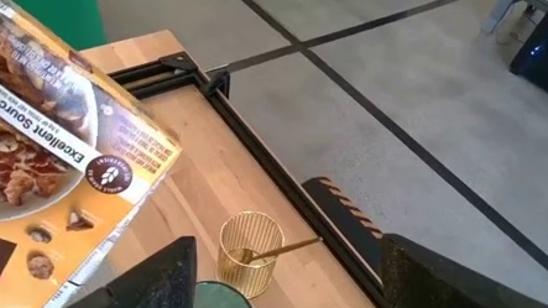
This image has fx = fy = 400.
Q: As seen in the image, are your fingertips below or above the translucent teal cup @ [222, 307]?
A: above
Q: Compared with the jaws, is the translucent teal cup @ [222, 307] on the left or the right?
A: left
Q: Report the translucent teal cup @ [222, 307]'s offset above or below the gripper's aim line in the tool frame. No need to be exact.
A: 21 cm down
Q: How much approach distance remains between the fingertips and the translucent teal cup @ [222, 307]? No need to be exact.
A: 26 cm
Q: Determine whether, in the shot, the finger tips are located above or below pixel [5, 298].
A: above
